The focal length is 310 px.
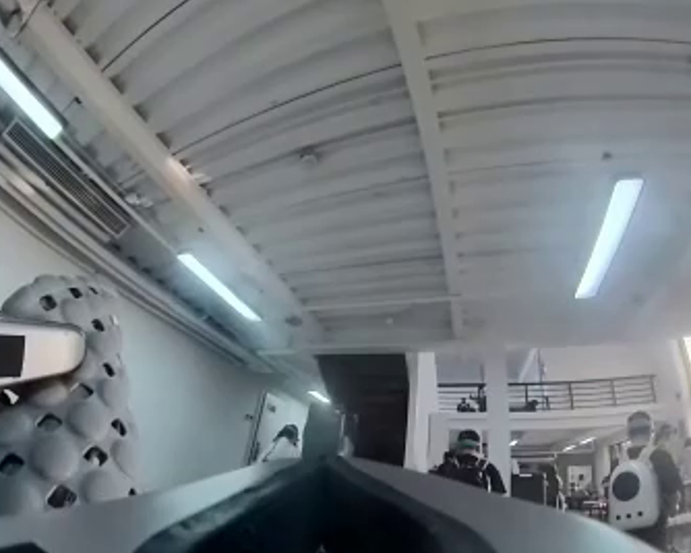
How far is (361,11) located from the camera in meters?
1.179

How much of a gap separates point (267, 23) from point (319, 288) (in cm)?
228.4

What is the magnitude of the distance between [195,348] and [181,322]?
0.615 metres

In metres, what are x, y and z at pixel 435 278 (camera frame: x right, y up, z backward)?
(0.800, -0.014, -2.733)

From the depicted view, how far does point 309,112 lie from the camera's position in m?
1.617

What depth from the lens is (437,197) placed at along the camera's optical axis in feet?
5.995

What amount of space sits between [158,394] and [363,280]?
2712 mm

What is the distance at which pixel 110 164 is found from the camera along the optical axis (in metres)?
1.964

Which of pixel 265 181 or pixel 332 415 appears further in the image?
pixel 332 415

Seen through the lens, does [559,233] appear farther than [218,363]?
No

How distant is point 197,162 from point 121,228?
0.958m

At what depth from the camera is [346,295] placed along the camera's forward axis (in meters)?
3.149

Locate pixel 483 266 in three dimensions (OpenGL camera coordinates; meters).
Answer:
(1.137, 0.095, -2.483)

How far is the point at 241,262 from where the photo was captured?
8.586 feet

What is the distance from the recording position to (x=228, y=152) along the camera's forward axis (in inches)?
73.61

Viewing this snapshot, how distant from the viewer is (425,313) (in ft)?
10.762

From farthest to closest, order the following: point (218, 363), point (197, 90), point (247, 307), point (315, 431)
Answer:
1. point (218, 363)
2. point (315, 431)
3. point (247, 307)
4. point (197, 90)

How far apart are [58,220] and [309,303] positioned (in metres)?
2.493

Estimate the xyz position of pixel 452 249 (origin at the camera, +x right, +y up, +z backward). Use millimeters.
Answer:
(757, 196, -2172)

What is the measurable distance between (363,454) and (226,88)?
4.026 meters

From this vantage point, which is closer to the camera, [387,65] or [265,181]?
[387,65]

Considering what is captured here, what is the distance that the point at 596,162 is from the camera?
1.550 metres

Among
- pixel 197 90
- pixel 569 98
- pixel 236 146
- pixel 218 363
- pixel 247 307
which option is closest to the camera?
pixel 569 98
